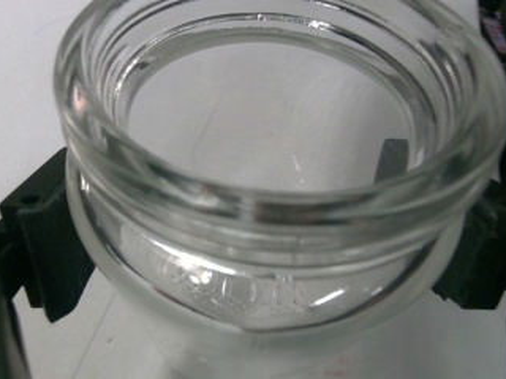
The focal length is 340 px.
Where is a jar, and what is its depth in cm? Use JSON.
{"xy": [285, 125], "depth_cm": 23.6}
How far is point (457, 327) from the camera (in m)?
0.171
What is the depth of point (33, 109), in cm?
24.1
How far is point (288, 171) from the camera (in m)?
0.215
